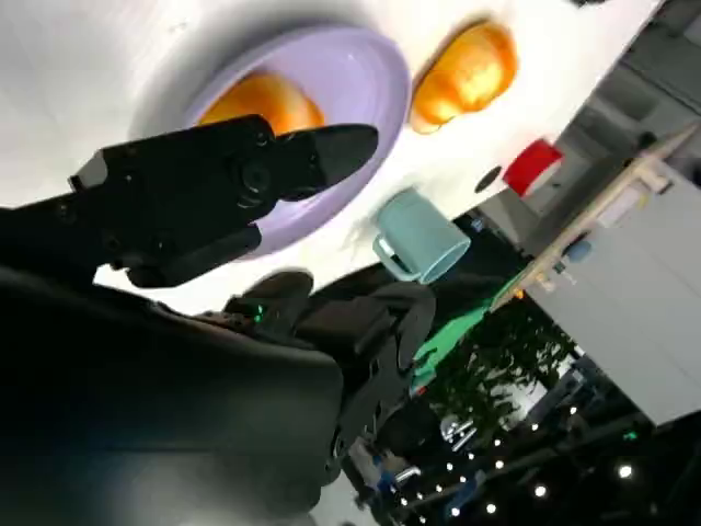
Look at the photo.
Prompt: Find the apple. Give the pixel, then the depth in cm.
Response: no apple in view

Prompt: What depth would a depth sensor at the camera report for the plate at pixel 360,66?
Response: 27.9 cm

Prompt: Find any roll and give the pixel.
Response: 257,103

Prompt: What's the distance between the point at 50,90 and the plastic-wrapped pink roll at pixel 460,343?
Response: plastic-wrapped pink roll not visible

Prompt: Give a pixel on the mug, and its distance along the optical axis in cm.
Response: 422,237, 48.9 cm

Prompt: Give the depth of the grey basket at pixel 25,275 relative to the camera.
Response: not in view

